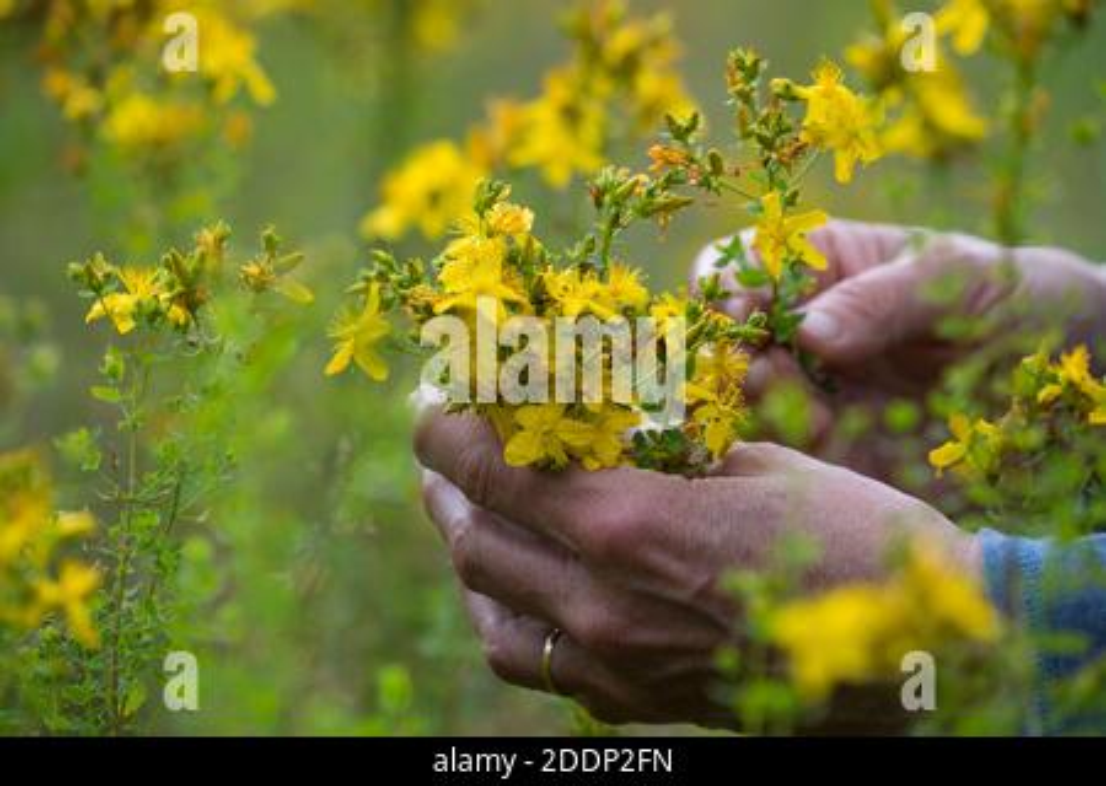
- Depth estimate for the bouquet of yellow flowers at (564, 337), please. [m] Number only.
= 0.657
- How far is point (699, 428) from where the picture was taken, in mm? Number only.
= 718
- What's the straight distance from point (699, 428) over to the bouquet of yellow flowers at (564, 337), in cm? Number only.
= 7.9
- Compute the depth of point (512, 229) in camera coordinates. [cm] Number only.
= 67.8
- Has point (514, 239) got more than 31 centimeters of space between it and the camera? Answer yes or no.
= yes
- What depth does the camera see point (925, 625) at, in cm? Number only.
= 55.4
